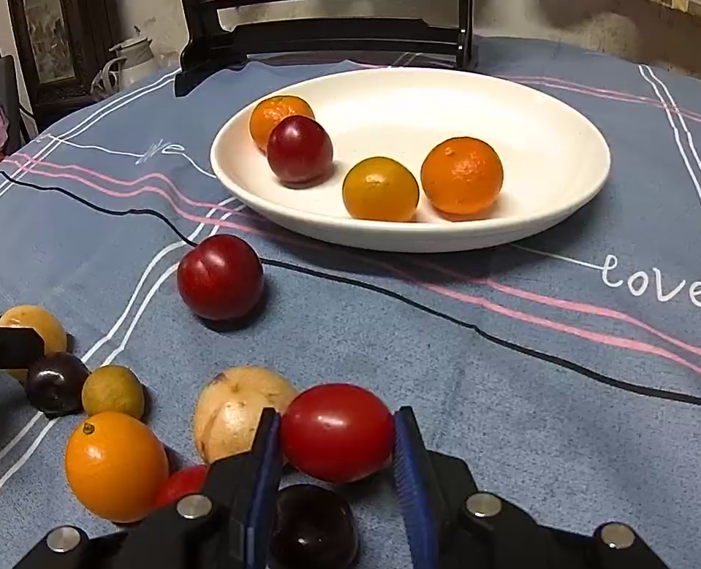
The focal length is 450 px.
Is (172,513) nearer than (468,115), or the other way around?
(172,513)

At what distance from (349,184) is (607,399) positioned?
15.0 cm

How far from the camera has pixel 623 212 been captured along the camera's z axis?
0.23m

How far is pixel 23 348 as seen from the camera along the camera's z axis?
0.518 ft

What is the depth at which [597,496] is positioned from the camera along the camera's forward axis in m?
0.12

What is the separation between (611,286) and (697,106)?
1.164 ft

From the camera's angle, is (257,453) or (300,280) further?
(300,280)

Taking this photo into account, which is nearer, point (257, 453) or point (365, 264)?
point (257, 453)

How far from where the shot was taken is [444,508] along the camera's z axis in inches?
3.04

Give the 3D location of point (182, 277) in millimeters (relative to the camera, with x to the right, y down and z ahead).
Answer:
(-74, -3, 187)

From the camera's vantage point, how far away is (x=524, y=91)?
1.038ft

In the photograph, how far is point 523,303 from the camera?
191 millimetres

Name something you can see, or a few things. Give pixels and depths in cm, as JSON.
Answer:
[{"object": "small red tomato", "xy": [338, 434], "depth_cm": 10.7}]

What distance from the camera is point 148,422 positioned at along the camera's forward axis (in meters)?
0.16

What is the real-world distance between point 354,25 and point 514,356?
437mm

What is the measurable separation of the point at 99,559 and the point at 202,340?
135 millimetres

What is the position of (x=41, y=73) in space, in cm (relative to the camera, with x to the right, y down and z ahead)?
(-125.3, -88.8, 136.9)

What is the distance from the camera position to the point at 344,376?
0.17m
